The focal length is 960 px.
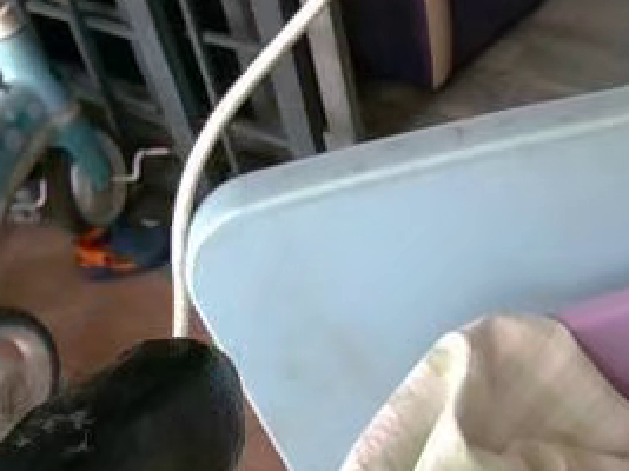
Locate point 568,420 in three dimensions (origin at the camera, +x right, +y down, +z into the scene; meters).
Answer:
(0.097, 0.071, 0.354)

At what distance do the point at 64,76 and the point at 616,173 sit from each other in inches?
44.80

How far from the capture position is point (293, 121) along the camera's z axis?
4.023 feet

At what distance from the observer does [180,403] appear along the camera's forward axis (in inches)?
3.47

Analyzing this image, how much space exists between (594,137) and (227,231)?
14.9 centimetres

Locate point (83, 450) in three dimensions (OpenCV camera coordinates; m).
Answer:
(-0.017, 0.016, 0.074)

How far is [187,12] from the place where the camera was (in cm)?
122.8

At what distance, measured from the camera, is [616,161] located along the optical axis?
0.37 metres

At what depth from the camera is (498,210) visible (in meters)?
0.38

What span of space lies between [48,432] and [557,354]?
299mm

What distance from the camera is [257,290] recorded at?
39.7 cm

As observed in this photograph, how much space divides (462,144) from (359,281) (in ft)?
0.23

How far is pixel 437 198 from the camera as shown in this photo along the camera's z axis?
379 millimetres

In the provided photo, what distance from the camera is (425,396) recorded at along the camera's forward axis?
33.1 cm

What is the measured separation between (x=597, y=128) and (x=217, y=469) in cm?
30.3

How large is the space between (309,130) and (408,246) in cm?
85.1

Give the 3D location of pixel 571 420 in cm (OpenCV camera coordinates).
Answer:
(9.8, 7.1, 35.4)

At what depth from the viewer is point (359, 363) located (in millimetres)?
413
